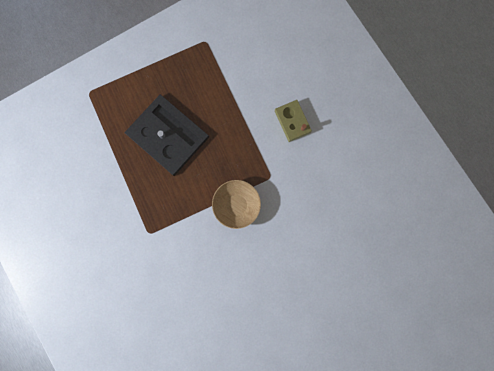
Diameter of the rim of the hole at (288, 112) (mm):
25 mm
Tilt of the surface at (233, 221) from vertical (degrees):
51 deg
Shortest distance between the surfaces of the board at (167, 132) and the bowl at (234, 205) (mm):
88 mm
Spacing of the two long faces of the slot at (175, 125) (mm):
23 mm
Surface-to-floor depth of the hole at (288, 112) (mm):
10 mm
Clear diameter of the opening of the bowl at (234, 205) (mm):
92 mm
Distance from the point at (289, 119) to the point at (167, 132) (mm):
249 mm
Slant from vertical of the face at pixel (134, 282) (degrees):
90 deg
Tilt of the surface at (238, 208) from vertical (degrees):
90 deg
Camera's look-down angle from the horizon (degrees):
83 deg
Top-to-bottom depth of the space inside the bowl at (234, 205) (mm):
24 mm
